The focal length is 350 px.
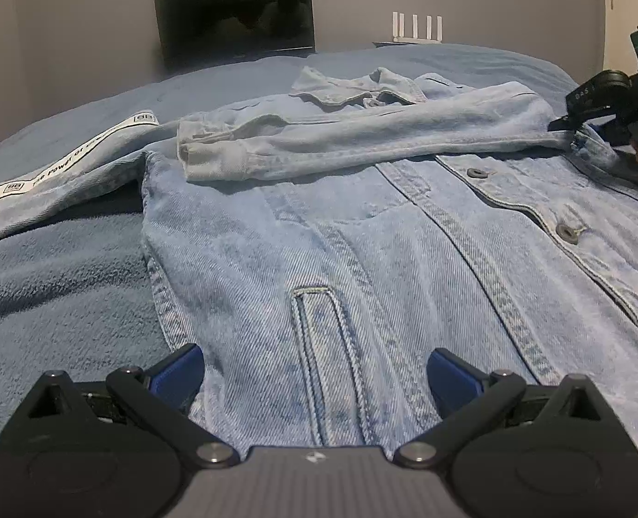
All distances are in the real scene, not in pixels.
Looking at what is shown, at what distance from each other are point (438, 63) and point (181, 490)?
0.906 meters

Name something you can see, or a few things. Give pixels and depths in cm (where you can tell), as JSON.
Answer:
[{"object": "welt pocket", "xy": [330, 358]}, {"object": "dark monitor", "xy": [236, 16], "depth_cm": 141.2}, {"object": "white router", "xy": [419, 40]}, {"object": "white printed strip", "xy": [66, 162], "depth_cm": 28.2}, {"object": "blue blanket", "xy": [44, 275], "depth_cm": 16.0}, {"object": "light-blue denim jacket", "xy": [353, 247], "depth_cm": 17.3}]

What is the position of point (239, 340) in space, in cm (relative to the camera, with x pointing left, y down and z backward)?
(2.9, 3.0, -12.4)

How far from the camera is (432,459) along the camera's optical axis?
2.20 inches

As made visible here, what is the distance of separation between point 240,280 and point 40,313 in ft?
0.391

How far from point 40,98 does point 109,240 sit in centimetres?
228.4

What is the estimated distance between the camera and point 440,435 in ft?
0.209

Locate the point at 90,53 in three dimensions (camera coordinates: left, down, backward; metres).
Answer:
(1.310, -1.206, -1.422)

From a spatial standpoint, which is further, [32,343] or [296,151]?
[296,151]

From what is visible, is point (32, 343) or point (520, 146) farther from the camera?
point (520, 146)

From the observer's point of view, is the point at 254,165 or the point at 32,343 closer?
the point at 32,343

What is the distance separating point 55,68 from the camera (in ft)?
4.585

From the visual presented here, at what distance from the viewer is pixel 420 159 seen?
27.9 centimetres

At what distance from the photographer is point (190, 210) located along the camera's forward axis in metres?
0.193

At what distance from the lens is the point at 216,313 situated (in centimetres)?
13.6

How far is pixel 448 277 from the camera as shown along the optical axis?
0.497 feet

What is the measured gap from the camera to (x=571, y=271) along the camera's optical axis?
0.487 ft

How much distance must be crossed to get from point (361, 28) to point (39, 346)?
2.054 m
